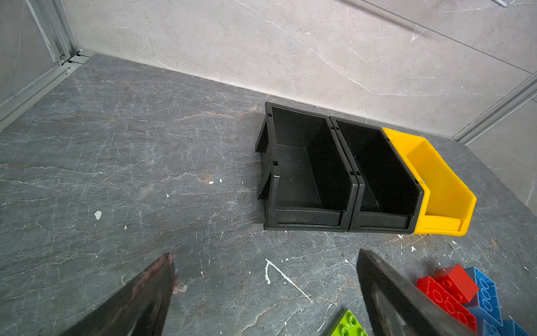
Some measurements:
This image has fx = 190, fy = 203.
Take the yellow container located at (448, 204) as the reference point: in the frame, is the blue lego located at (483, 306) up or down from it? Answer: Down
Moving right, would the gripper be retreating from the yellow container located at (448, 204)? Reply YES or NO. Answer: NO
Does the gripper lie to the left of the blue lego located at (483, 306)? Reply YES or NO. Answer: YES
